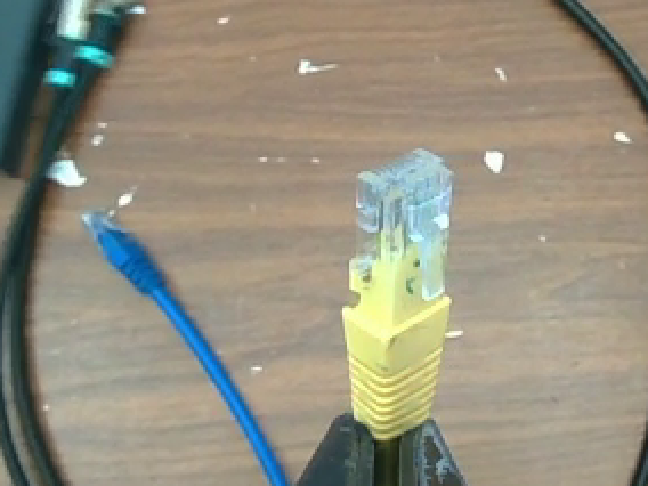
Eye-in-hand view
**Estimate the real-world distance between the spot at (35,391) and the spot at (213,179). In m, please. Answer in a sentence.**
In the real scene, the spot at (35,391) and the spot at (213,179) are separated by 0.117 m, point to point.

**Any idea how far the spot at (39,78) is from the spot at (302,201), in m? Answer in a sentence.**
The direct distance between the spot at (39,78) and the spot at (302,201) works out to 0.127 m.

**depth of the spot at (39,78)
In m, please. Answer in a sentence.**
In this image, the depth of the spot at (39,78) is roughly 0.406 m.

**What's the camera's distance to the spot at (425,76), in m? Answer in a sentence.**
The camera's distance to the spot at (425,76) comes out to 0.398 m.

